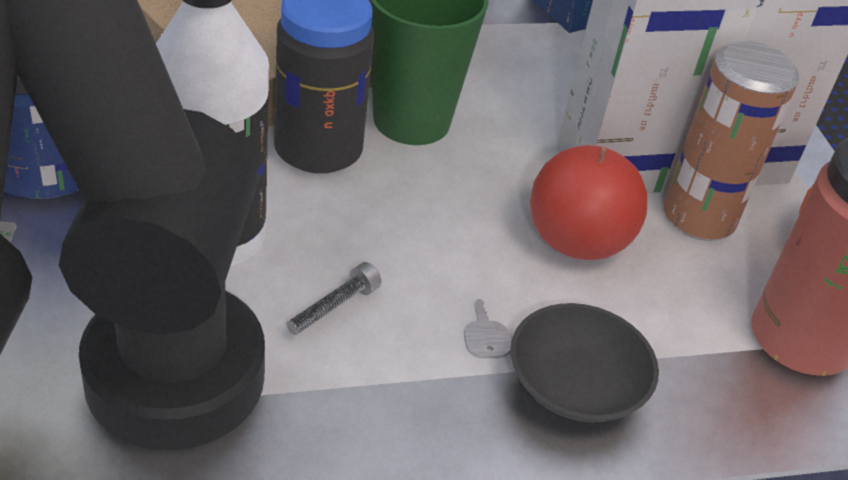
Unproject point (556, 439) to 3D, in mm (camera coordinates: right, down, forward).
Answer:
(76, 114, 631)

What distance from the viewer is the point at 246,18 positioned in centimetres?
82.5

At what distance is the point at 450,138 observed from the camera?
81.8cm

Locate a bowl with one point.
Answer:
(584, 362)

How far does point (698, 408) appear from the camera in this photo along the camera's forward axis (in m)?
0.659

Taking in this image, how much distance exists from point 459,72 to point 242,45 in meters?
0.202

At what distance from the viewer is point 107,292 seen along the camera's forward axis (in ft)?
1.713

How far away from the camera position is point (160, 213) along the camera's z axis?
493 millimetres

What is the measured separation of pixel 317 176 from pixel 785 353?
13.01 inches

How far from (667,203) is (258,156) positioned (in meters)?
0.293

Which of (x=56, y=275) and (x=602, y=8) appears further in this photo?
(x=602, y=8)

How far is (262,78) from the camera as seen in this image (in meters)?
0.623

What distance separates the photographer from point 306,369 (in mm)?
647

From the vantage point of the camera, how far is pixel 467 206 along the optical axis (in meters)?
0.766

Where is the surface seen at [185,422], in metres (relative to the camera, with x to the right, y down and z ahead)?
(-0.125, 0.095, 0.578)

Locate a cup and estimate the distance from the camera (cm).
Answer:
(421, 64), 74.8 cm

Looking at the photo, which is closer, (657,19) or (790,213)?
(657,19)

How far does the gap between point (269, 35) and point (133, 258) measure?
34.7cm
